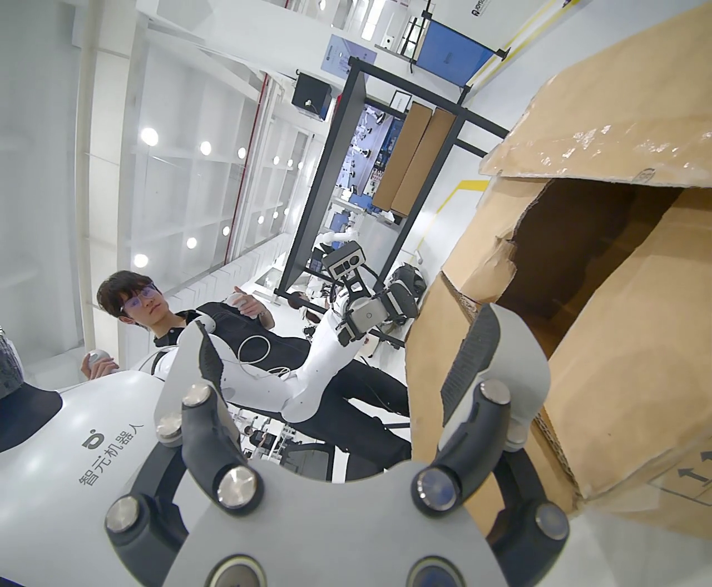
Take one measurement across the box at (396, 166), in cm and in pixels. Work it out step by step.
Real span ≈ 31.9 cm
Edge pixels: (379, 207), (423, 105)
Apparent span = √((423 - 379)² + (207 - 105)²) = 111 px
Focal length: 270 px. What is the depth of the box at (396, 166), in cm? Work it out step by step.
Distance = focal length · real span / apparent span = 270 · 31.9 / 111 = 77.6 cm
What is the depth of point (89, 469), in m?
0.260
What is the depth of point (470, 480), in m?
0.063
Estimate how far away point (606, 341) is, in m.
0.138
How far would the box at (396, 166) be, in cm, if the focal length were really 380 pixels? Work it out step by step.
Distance = focal length · real span / apparent span = 380 · 31.9 / 111 = 109.2 cm
